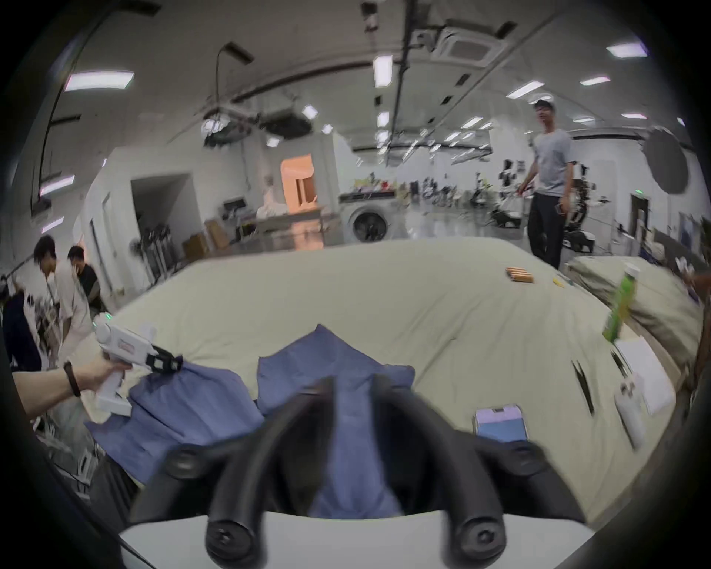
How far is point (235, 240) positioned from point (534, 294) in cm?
684.3

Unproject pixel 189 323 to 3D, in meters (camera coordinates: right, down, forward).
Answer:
(-0.519, 0.119, 0.516)

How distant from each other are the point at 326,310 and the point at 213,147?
294.06 inches

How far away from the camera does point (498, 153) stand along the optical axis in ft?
15.62

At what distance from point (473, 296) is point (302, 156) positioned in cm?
744.9

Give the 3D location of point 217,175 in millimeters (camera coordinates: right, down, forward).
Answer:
(-4099, -3265, 4821)

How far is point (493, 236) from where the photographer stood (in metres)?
3.26

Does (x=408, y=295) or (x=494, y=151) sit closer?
(x=408, y=295)

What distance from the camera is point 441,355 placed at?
1.109 feet

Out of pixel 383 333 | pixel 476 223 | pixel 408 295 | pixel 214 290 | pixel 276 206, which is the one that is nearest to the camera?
pixel 383 333

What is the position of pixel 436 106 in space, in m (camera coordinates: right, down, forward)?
(3.184, -7.042, 5.932)

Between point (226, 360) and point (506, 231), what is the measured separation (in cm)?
483.8

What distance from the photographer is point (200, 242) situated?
4.50 meters

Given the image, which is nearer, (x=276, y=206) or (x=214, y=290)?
(x=214, y=290)

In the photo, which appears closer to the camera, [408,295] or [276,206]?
[408,295]

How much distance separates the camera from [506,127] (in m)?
4.20

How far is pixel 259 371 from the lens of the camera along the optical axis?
1.128 ft

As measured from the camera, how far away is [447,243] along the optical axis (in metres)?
0.96

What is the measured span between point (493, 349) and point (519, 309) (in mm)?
179

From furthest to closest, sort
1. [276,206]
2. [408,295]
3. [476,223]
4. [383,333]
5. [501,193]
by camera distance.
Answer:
[476,223]
[501,193]
[276,206]
[408,295]
[383,333]

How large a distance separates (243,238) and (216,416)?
6370mm

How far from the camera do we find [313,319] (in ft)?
1.63

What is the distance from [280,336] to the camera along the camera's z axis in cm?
44.0
